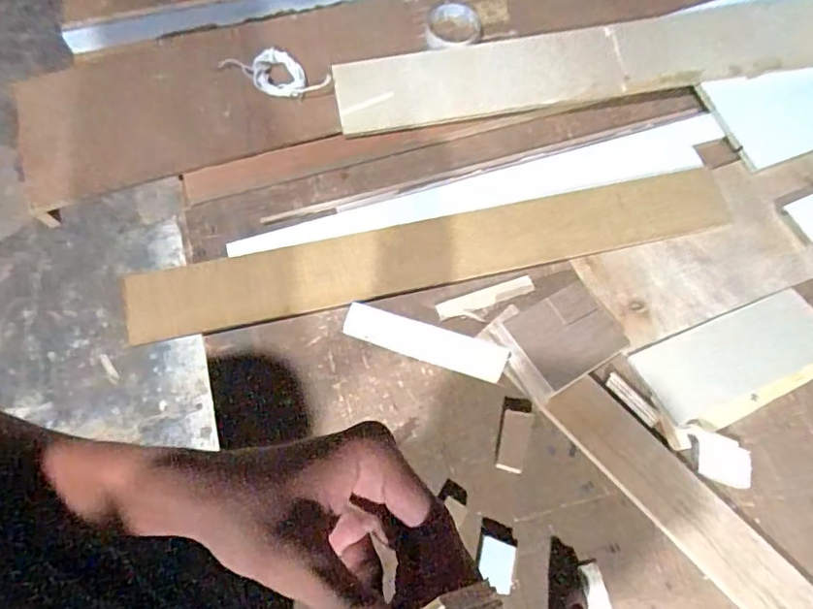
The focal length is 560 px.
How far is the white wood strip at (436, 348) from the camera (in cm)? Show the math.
Edges: (345, 317), (505, 367)
True span ≈ 20.6 cm
Span in pixels = √((505 - 345)² + (367 - 317)²) = 168 px
Depth = focal length × true span / span in pixels = 560 × 20.6 / 168 = 68.7 cm
